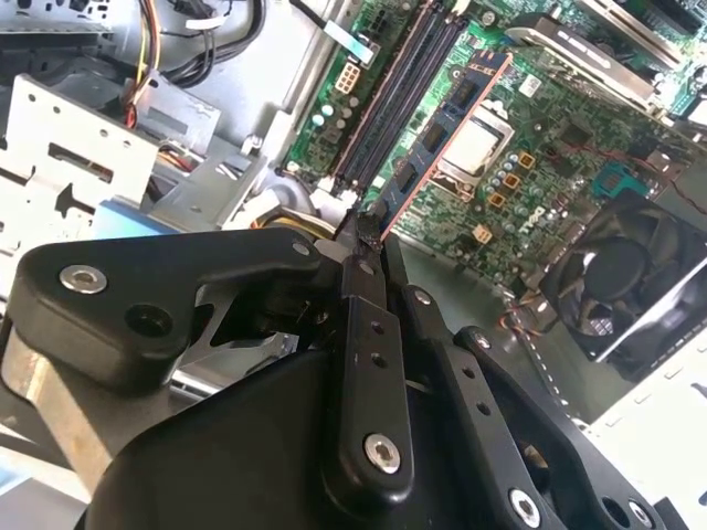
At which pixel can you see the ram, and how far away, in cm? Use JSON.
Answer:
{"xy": [435, 138], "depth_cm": 14.9}

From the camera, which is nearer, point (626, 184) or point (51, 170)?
point (51, 170)

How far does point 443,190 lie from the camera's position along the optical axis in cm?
35.4

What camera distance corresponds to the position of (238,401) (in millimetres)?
68

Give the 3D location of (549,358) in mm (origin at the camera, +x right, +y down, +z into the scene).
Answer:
(146, 70, 321)

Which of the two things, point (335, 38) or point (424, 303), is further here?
point (335, 38)

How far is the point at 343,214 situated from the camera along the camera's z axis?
1.214 ft

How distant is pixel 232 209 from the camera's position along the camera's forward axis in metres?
0.247

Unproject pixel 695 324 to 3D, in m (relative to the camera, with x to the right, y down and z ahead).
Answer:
(0.185, 0.032, 0.233)

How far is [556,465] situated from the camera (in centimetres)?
8.7

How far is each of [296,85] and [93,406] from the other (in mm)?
310

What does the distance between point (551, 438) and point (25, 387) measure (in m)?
0.097

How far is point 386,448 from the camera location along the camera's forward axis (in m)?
0.064

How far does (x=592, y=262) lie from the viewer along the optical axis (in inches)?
11.69

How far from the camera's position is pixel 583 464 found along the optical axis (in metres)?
0.082

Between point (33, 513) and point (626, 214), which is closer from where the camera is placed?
point (626, 214)

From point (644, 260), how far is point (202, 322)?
0.877 ft

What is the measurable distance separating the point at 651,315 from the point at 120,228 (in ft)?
0.919
